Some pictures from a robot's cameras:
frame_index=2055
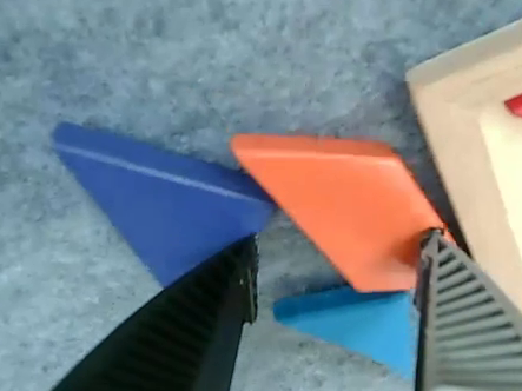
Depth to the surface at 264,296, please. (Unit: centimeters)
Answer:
Approximately 13.2 cm.
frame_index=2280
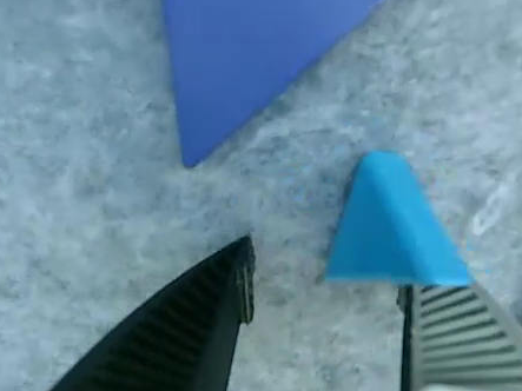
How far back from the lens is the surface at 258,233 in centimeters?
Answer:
Approximately 11.3 cm.
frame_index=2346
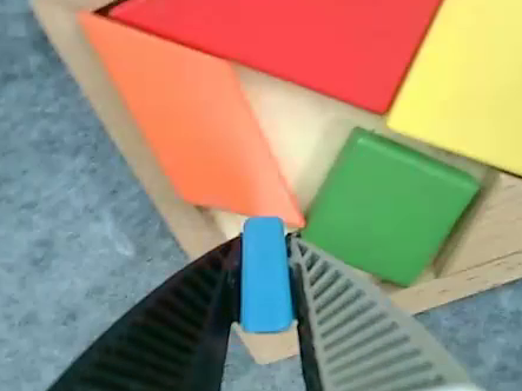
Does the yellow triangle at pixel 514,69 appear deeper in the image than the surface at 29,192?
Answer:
No.
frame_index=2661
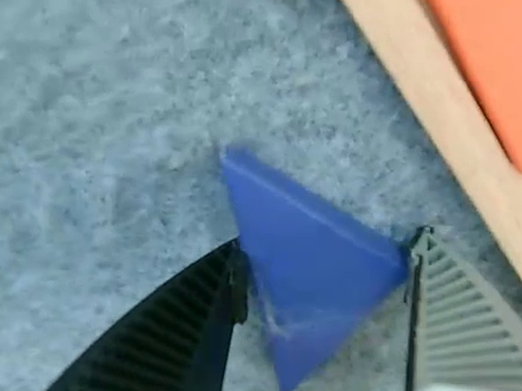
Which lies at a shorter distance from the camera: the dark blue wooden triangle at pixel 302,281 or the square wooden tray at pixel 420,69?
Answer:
The square wooden tray.
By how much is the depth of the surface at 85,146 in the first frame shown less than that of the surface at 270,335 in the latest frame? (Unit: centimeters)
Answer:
2.9 cm.
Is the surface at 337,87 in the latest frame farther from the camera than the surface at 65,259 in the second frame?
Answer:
No.
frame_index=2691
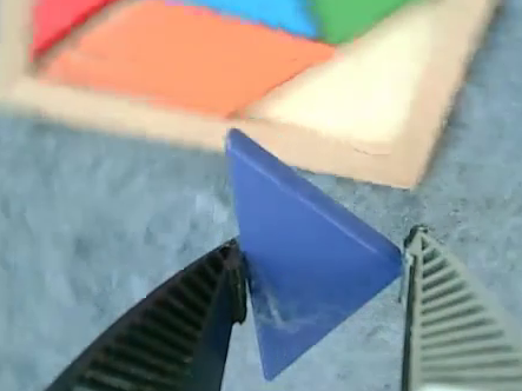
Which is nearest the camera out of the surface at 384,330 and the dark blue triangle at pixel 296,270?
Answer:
The dark blue triangle at pixel 296,270.
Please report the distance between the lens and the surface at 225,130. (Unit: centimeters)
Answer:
Approximately 14.4 cm.
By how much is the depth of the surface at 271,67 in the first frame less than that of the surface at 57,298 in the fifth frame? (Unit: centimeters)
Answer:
9.1 cm.
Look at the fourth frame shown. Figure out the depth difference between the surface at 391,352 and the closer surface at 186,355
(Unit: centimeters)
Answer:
Approximately 4.0 cm.
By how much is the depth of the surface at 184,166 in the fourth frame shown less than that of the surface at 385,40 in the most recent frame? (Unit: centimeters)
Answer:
2.6 cm.
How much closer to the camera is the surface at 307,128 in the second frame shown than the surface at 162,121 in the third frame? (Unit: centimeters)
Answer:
3.3 cm.
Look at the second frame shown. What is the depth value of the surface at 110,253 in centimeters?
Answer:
Approximately 12.0 cm.
